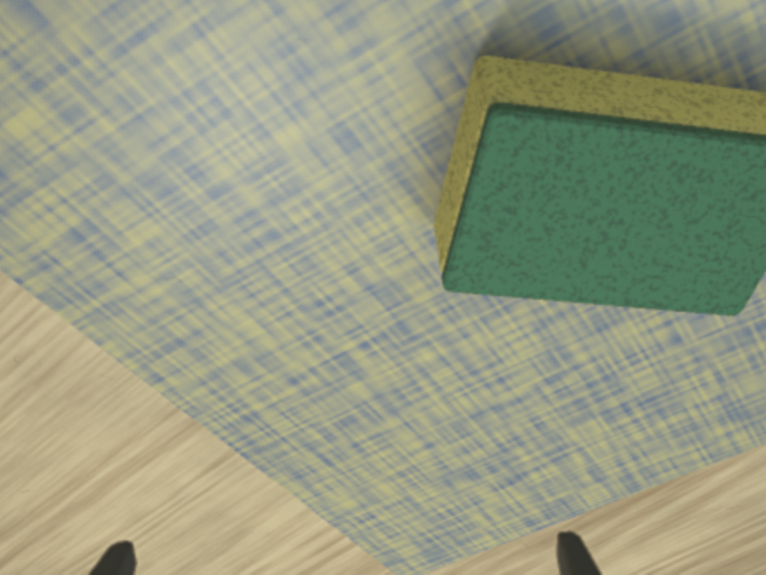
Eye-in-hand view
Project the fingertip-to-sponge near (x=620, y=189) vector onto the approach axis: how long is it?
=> approximately 12.2 centimeters
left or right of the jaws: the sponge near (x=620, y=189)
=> right
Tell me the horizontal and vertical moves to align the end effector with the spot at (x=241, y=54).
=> 3.5 centimeters left / 5.0 centimeters up
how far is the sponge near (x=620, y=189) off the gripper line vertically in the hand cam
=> 1.6 centimeters up
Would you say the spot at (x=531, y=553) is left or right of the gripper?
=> right
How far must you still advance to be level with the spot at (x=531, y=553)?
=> approximately 22.6 centimeters
